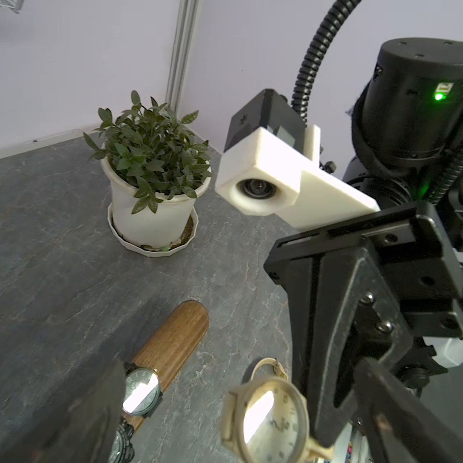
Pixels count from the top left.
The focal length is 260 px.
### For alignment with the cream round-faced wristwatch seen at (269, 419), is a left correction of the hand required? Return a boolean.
false

